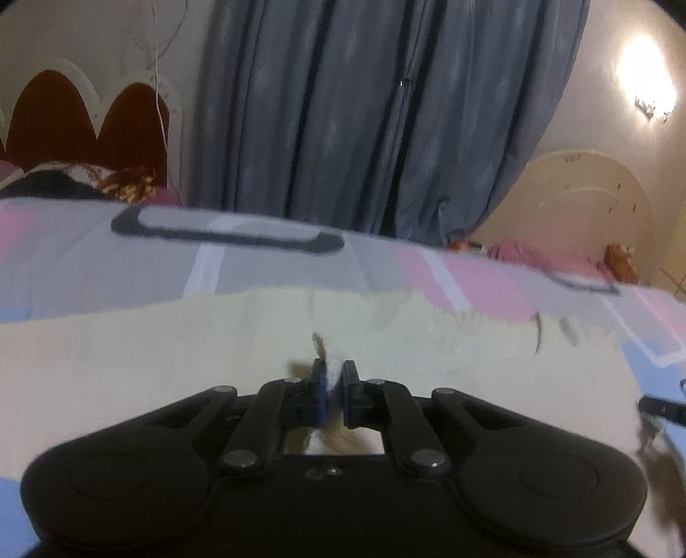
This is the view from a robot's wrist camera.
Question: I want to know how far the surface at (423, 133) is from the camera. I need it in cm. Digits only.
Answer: 103.6

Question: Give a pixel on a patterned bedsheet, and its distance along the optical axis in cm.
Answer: (107, 265), 22.6 centimeters

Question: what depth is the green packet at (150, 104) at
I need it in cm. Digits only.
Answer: not visible

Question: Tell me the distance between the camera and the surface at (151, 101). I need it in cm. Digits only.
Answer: 88.6

